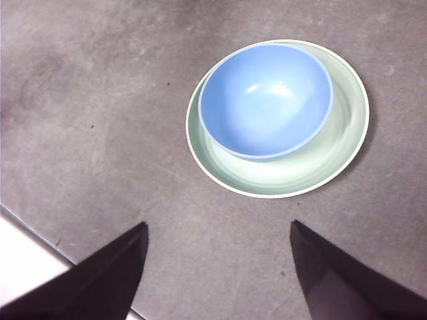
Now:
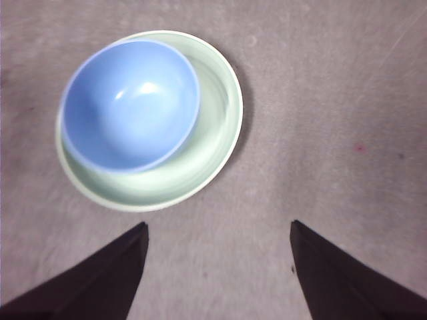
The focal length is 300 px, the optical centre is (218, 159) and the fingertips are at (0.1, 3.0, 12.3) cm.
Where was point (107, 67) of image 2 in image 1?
[246, 63]
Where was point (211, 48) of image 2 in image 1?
[347, 66]
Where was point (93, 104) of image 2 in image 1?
[226, 92]
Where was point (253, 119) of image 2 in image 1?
[371, 144]
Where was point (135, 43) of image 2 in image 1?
[277, 46]
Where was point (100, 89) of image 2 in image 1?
[235, 80]
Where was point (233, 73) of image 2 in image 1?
[365, 94]
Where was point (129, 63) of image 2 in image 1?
[267, 64]
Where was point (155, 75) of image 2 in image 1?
[288, 78]
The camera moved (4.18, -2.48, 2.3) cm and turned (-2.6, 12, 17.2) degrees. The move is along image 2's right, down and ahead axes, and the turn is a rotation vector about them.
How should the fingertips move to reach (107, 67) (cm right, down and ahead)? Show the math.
Same point in image 1: (246, 63)
Lens distortion: small
Corrected for the turn = (246, 63) rotated by (2.6, -12, -17.2) degrees = (151, 52)
Parallax in x = 151 - 107 = 44 px
Pixels from centre = 151 - 218 = -67 px
Depth = (focal length * move right - pixels from centre * move ahead) / parallax = (300 * 4.18 - (-67) * 2.3) / 44 = (1254 - (-154.1)) / 44 = 1408.1 / 44 = 32.0 cm
Right of the camera ≈ -11.9 cm
Down from the camera ≈ -9.7 cm
From the fingertips = (right, down, depth) - fingertips = (-11.9, -9.7, 32.0) - (0.1, 3.0, 12.3) = (-12.0, -12.7, 19.7) cm
Is that point where the fingertips would close? no
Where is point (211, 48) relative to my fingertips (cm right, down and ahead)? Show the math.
Same point in image 1: (347, 66)
Lens distortion: small
Corrected for the turn = (347, 66) rotated by (2.6, -12, -17.2) degrees = (247, 33)
Parallax in x = 247 - 211 = 36 px
Pixels from centre = 247 - 218 = 29 px
Depth = (focal length * move right - pixels from centre * move ahead) / parallax = (300 * 4.18 - 29 * 2.3) / 36 = (1254 - 66.7) / 36 = 1187.3 / 36 = 33.0 cm
Right of the camera = (x - centre x) * depth / focal length = (211 - 218) * 33.0 / 300 = -0.8 cm
Down from the camera = (y - centre y) * depth / focal length = (48 - 159) * 33.0 / 300 = -12.2 cm
From the fingertips = (right, down, depth) - fingertips = (-0.8, -12.2, 33.0) - (0.1, 3.0, 12.3) = (-0.9, -15.2, 20.7) cm
Is that point where the fingertips would close? no
